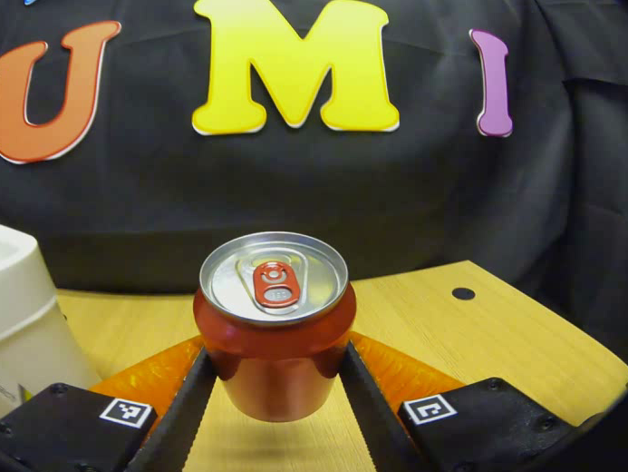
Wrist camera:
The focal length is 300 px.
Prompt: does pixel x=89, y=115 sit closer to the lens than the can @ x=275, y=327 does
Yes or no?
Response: no

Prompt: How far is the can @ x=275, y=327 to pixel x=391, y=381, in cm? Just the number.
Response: 5.5

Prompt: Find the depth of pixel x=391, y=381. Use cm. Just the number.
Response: 9.7

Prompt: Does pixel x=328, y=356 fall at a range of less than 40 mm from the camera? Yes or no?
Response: no

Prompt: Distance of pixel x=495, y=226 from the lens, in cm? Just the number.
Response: 60.1

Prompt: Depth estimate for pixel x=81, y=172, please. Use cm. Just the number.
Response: 34.1

